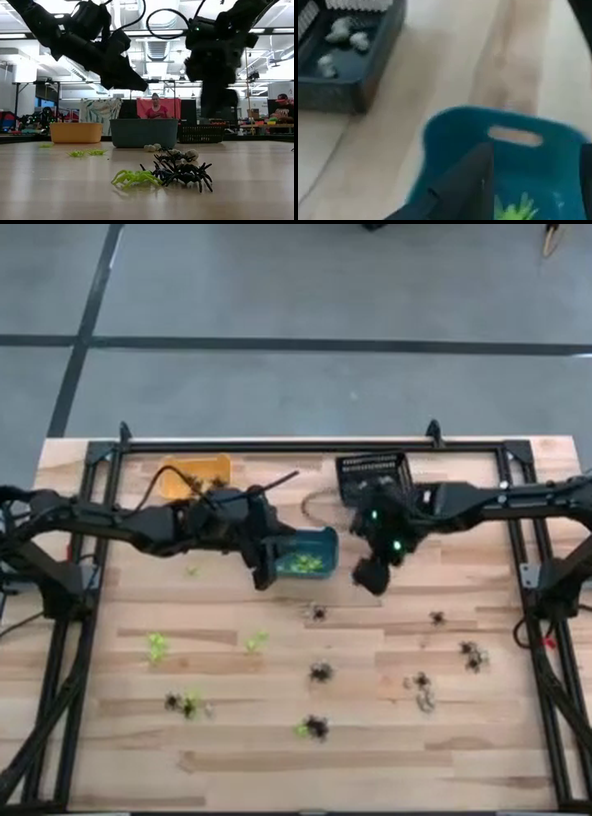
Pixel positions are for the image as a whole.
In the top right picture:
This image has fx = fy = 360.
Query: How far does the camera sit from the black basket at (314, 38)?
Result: around 35.7 centimeters
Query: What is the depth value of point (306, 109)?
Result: around 29.9 centimeters
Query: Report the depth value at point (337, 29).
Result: around 35.4 centimeters
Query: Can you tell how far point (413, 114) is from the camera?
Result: around 29.2 centimeters
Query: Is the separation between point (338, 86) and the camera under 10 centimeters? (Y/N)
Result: N
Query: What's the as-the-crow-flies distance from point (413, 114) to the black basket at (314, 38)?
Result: around 13.6 centimeters
